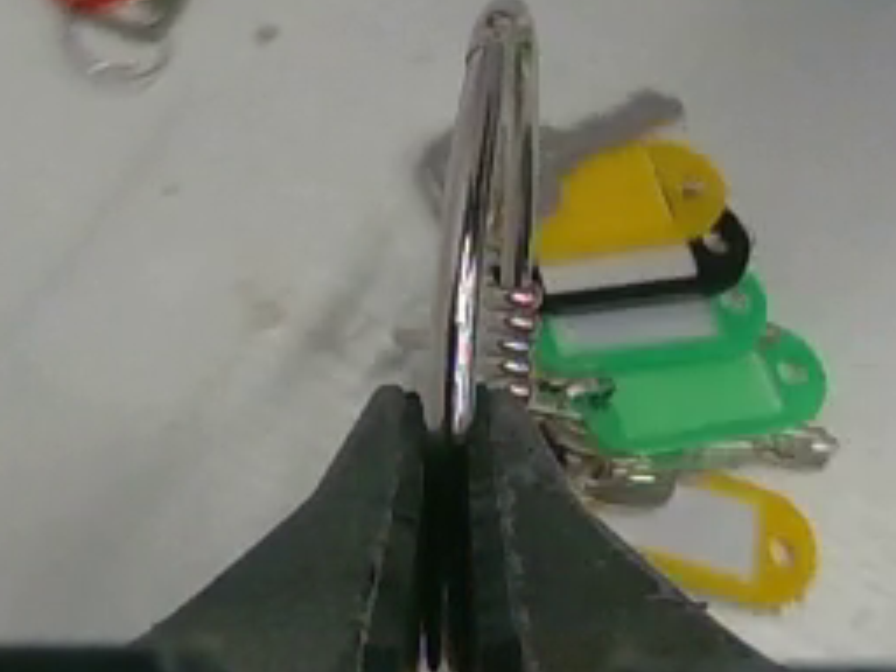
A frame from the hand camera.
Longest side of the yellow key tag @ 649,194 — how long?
I'd say 32 millimetres.

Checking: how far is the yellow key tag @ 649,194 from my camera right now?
Roughly 256 millimetres.

